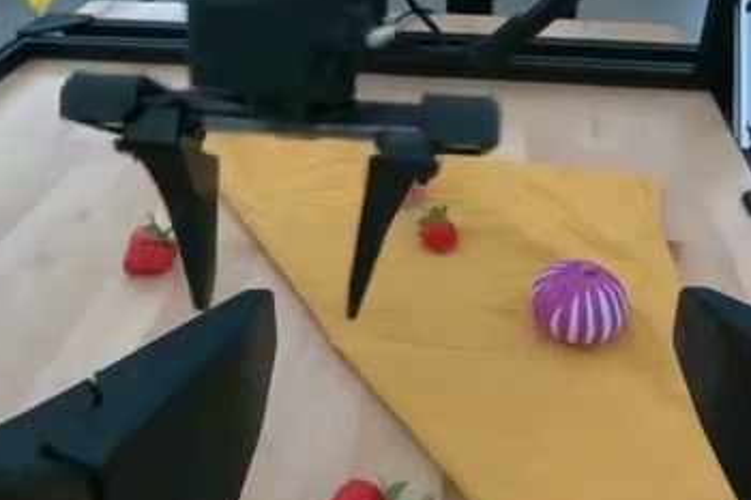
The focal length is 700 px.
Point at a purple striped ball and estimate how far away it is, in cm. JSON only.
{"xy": [582, 303], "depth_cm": 39.2}
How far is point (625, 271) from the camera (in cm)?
46.3
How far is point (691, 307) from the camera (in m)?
0.103
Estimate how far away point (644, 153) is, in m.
0.598
